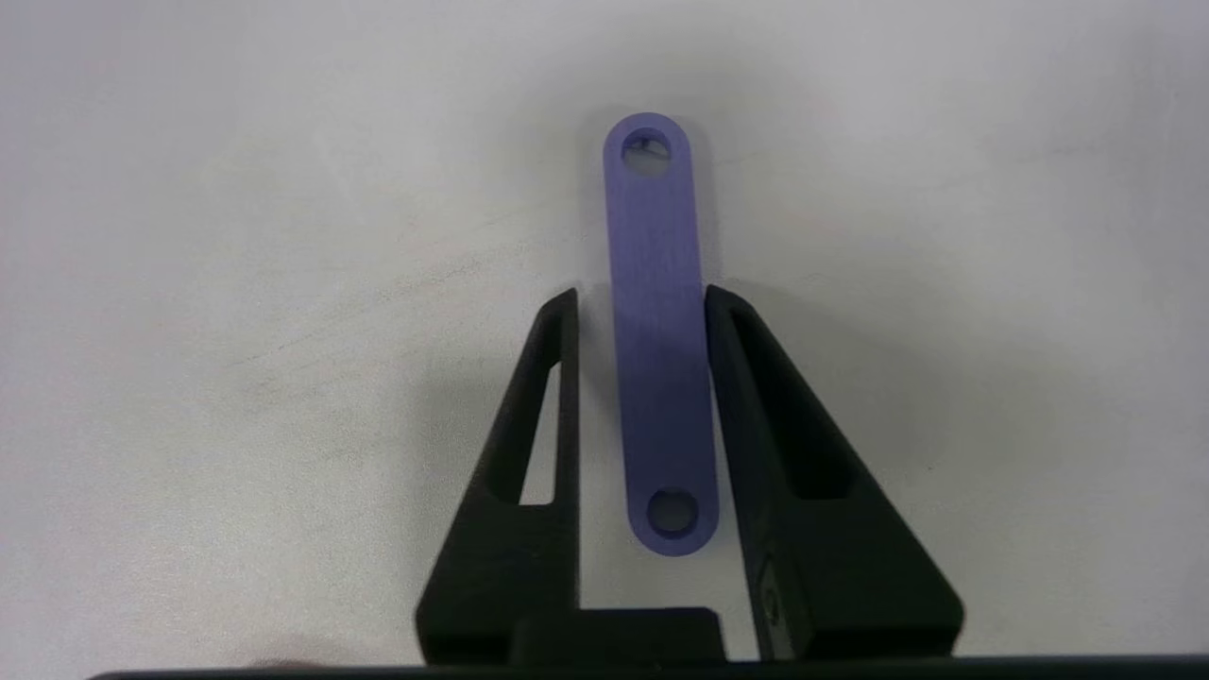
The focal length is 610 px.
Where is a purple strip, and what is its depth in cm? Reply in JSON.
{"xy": [656, 331], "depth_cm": 11.6}
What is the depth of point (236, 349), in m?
0.131
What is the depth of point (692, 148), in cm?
13.0
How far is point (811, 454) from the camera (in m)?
0.087
